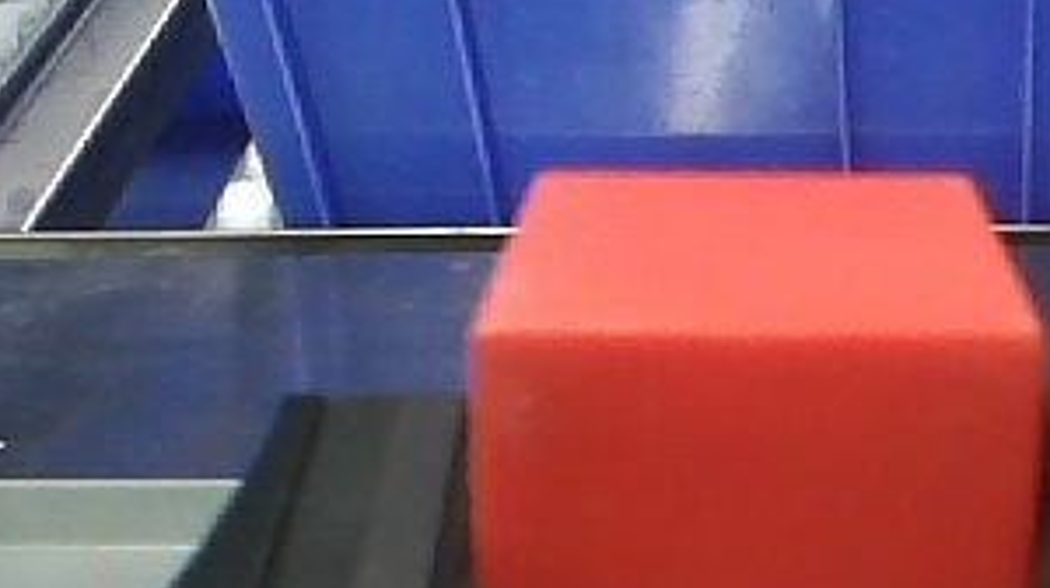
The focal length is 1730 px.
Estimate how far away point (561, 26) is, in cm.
60.6
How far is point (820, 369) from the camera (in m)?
0.095
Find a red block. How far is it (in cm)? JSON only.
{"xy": [761, 386], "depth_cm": 9.5}
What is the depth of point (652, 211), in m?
0.108
